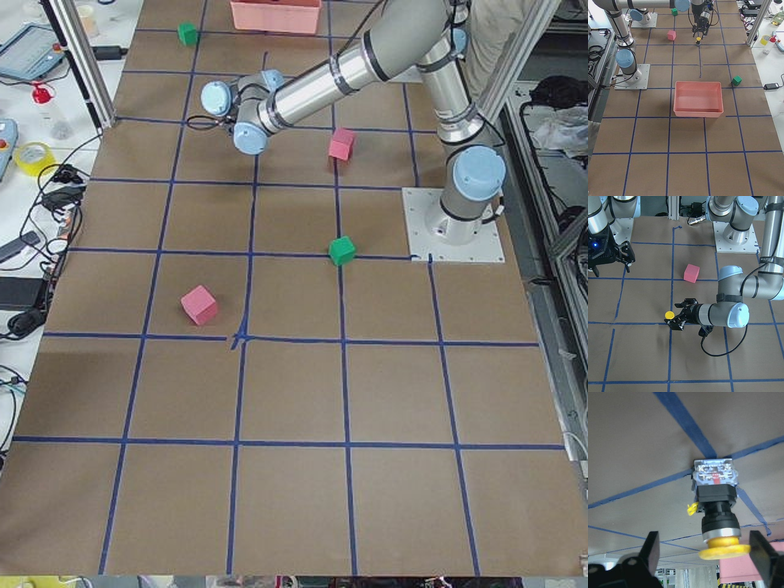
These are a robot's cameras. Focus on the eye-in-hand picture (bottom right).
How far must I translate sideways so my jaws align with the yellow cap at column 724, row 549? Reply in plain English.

The left-right offset of the yellow cap at column 724, row 549 with respect to the end effector is 0.011 meters to the right.

